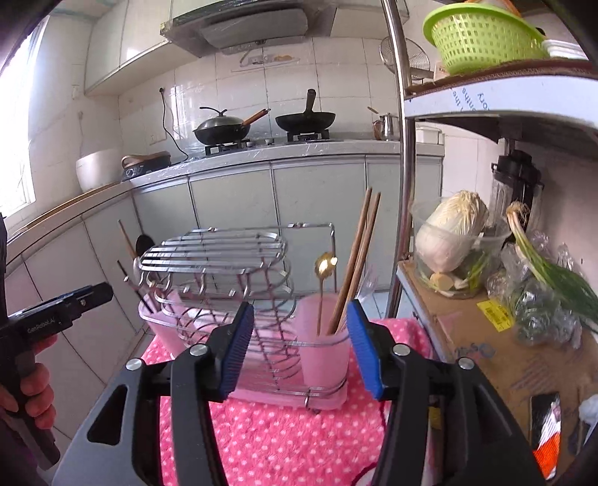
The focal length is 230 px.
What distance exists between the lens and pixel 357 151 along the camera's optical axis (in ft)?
2.865

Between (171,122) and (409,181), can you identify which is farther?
(171,122)

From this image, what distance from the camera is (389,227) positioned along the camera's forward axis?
3.362 ft

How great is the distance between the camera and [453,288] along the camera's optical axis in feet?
1.273

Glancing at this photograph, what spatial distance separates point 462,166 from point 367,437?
95.9cm

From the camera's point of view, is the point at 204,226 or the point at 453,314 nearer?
the point at 453,314

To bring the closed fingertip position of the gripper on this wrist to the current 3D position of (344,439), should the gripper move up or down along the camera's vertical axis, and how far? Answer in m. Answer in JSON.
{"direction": "down", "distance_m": 0.214}

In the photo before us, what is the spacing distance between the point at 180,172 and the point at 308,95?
0.657 m

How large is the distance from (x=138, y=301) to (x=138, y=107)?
4.813ft

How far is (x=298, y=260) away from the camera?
1.122 m

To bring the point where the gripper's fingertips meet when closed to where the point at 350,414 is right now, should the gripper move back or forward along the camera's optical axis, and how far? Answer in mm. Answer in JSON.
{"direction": "forward", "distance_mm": 121}

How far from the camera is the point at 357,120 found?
1.301 metres

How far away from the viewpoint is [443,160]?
863 mm

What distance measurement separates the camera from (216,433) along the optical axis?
22.9 cm

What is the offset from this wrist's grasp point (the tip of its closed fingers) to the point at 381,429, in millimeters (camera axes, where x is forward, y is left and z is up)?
(88, -107, -205)

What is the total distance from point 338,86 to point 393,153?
0.733m

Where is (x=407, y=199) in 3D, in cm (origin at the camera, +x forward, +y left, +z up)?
(48.6, -25.1, 10.8)

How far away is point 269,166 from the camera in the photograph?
3.027ft

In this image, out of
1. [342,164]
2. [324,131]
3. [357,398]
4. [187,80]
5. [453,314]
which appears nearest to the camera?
[357,398]

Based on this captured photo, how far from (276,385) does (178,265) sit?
0.654 ft

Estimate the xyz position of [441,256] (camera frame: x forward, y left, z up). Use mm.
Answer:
(375, -266, -18)

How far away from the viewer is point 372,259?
1.107 meters

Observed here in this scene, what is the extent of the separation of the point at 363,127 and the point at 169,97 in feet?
4.606

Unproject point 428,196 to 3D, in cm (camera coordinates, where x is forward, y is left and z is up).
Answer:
(94.3, -60.4, 23.5)

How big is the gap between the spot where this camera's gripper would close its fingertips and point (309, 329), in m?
0.084

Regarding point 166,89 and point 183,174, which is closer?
point 183,174

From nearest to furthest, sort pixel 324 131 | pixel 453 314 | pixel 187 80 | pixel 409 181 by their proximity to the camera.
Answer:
pixel 453 314 < pixel 409 181 < pixel 324 131 < pixel 187 80
